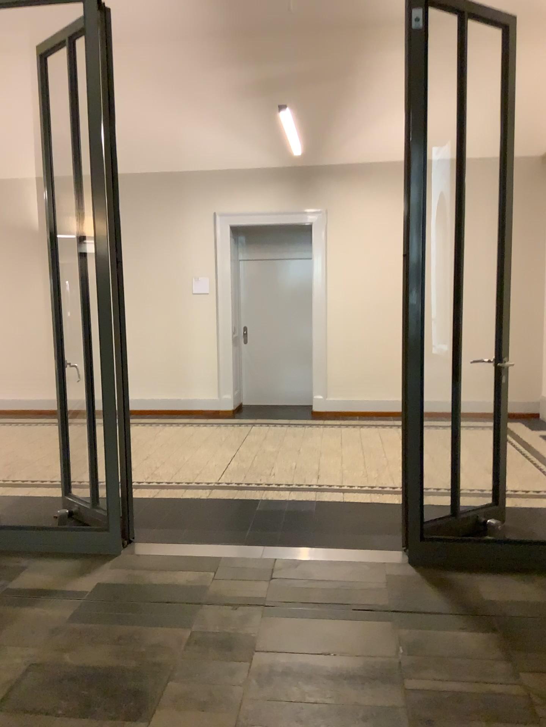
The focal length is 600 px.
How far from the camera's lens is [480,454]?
3.76m

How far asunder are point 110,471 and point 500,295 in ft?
8.34

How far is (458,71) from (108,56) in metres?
1.89

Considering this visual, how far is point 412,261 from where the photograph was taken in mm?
3131

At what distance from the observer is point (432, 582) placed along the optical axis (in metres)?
3.06

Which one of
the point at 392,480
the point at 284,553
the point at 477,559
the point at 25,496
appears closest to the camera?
the point at 477,559

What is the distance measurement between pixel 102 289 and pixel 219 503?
5.84 feet

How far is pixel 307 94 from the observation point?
16.0ft

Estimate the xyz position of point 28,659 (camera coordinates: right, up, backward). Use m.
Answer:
(-1.01, -1.26, -2.50)

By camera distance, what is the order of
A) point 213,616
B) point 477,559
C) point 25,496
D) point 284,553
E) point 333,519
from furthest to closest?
point 25,496, point 333,519, point 284,553, point 477,559, point 213,616

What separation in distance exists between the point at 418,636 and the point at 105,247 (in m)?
2.55

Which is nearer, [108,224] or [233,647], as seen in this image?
[233,647]

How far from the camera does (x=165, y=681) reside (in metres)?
2.33

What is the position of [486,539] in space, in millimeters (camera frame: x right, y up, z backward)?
(1200, -1032, -3381)

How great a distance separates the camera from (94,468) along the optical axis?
3852 mm

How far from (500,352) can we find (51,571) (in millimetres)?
2874

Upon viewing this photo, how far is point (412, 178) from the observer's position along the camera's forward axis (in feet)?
10.0

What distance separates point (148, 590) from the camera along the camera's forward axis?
3045 millimetres

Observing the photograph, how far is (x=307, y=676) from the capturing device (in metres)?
2.35

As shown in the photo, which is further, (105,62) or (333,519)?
(333,519)

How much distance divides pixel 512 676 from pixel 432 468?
170 centimetres

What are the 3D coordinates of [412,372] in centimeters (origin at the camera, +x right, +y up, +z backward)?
(76, -9, -326)

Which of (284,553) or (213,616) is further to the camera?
(284,553)
